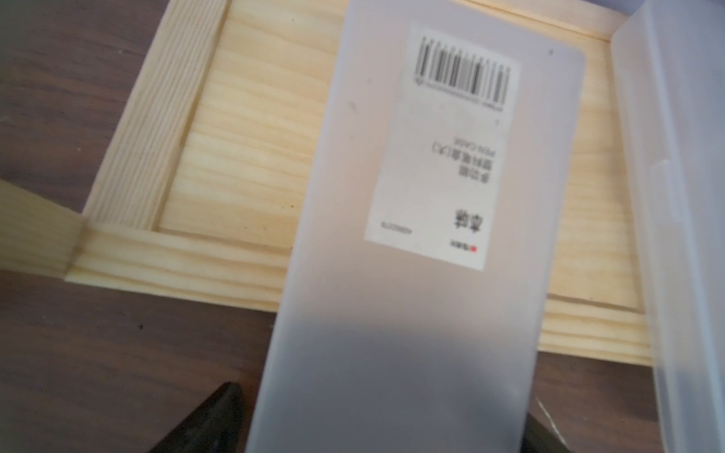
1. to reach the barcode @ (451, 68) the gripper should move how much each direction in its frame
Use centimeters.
right by 2.6 centimeters; up by 9.7 centimeters; forward by 2.5 centimeters
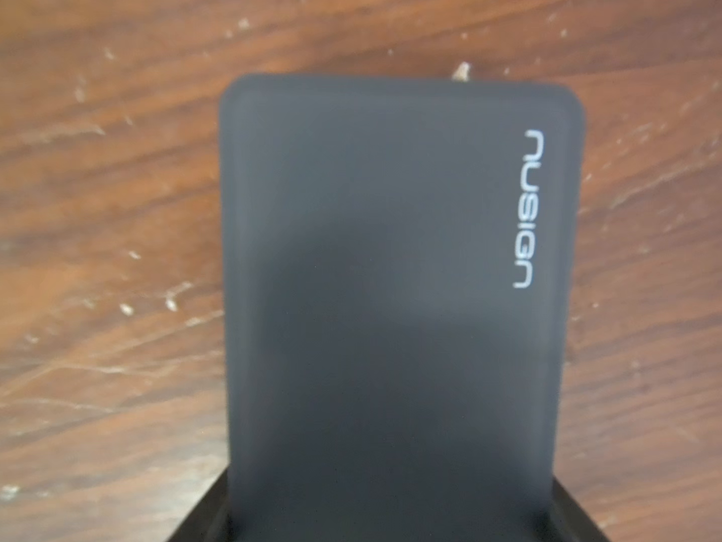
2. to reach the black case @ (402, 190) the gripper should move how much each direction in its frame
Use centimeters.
right by 0.6 centimeters; up by 7.4 centimeters; forward by 0.3 centimeters
